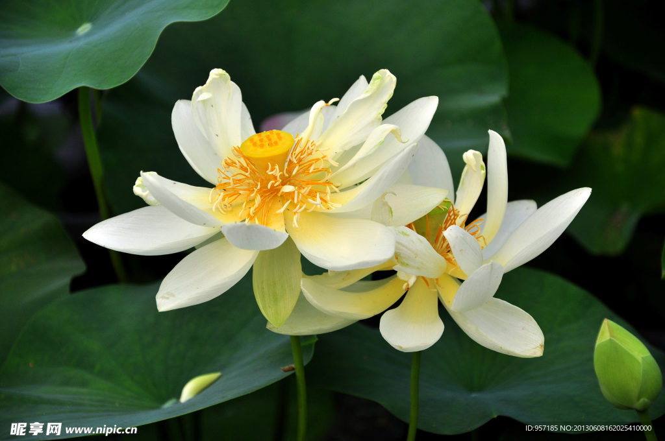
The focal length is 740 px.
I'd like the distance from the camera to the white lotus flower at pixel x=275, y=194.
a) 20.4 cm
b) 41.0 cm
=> b)
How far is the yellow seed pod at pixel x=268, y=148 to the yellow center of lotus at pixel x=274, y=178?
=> 1.8 cm.
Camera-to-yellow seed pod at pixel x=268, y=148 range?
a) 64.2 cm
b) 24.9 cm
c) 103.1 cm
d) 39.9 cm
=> d)
